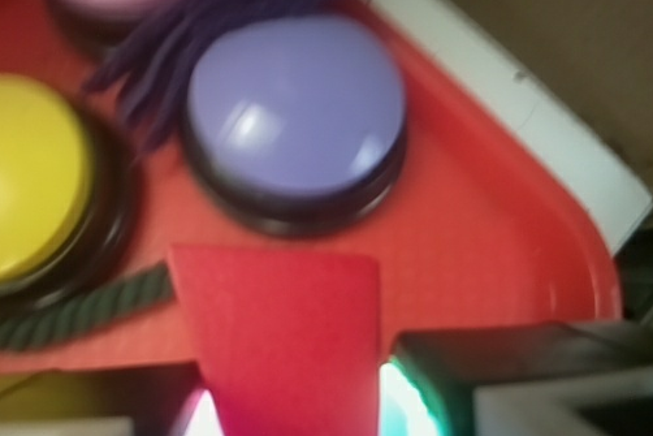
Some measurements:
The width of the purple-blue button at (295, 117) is 3 inches.
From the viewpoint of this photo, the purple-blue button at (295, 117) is 5 inches away.
